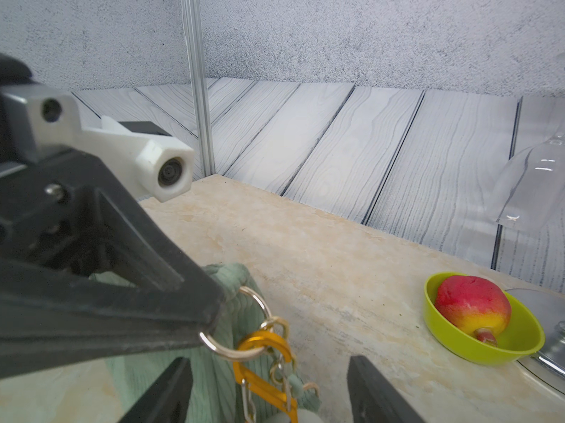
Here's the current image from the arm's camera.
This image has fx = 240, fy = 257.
**Question:** I want the one farther from the camera, the spot at pixel (375, 85) or the spot at pixel (499, 230).
**Answer:** spot at pixel (375, 85)

**Question:** From this vantage point, how far off is the spot at pixel (161, 97)? (Unit: cm)
**Answer:** 60.4

**Question:** I want to know how far the spot at pixel (455, 259) is from the spot at pixel (313, 91). (Unit: cm)
**Answer:** 41.7

**Question:** From the spot at pixel (307, 334), how far is the spot at pixel (161, 97)? (Unit: cm)
**Answer:** 62.1

**Question:** The spot at pixel (424, 159) is how far from the camera? (Unit: cm)
**Answer:** 45.4

**Question:** quick q: the spot at pixel (313, 91) under 30 cm from the cam? True or false?
**Answer:** false

**Question:** Camera-to-spot at pixel (307, 334) range? (Unit: cm)
**Answer:** 28.6

**Question:** Is distance camera to the spot at pixel (455, 259) smaller than 30 cm? True or false?
**Answer:** false

